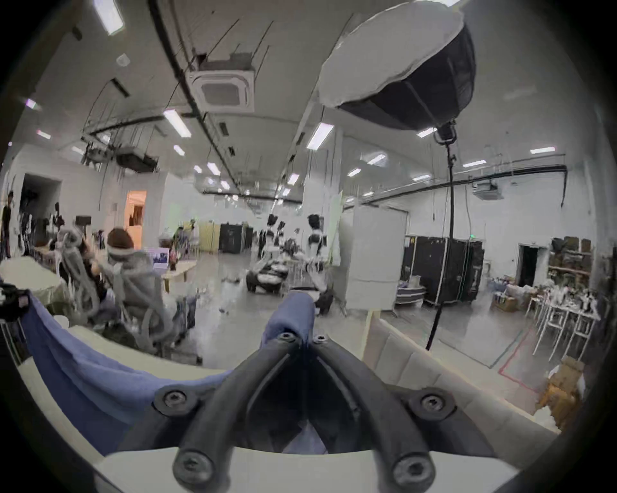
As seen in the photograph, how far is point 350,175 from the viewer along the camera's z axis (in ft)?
21.286

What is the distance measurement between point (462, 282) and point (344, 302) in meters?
2.767

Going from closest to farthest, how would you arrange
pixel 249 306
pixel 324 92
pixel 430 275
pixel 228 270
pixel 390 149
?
pixel 324 92
pixel 249 306
pixel 430 275
pixel 228 270
pixel 390 149

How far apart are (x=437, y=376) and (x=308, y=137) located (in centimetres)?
669.4

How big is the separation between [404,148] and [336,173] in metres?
2.923

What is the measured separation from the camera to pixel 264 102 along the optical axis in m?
3.989

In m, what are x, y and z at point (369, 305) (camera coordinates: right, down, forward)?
(1.041, 1.006, 2.905)

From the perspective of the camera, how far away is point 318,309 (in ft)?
8.675

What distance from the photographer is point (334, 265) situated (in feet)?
10.964

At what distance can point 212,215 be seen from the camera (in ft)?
21.103

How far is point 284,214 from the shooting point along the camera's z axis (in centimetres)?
713.8

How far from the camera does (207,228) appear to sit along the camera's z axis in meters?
6.505

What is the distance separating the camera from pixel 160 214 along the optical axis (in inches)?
191.43

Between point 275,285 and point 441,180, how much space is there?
22.176 feet

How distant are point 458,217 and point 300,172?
578.8 centimetres

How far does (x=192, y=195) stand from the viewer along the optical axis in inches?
241.60

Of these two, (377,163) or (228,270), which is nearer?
(228,270)

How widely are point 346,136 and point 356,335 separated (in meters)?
6.296

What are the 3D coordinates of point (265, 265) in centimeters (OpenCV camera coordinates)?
(-88.2, 38.3, 363.9)

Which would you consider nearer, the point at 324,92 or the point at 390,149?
the point at 324,92

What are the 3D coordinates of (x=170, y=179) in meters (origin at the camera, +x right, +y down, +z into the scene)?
(-5.009, -2.429, 5.106)

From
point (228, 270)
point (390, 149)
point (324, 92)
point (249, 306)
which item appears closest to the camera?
point (324, 92)

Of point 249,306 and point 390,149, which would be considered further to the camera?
point 390,149
